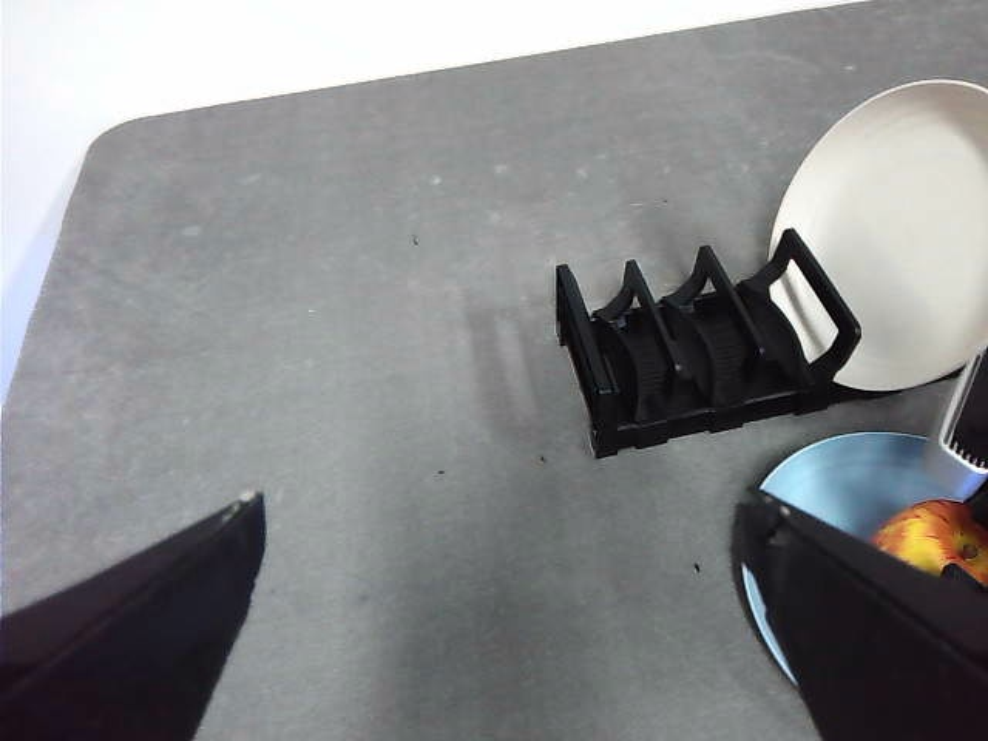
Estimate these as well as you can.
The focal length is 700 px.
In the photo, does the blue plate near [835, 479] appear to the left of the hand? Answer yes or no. no
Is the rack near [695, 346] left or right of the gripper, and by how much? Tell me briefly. 0.142 m right, more or less.
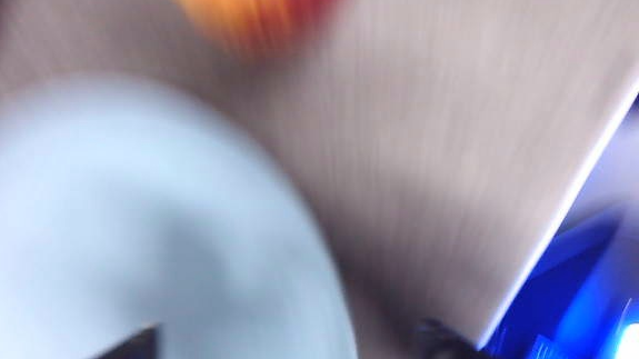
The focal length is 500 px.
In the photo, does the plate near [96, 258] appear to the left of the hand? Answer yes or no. yes
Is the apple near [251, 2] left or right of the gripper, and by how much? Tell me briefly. 0.013 m left, more or less.
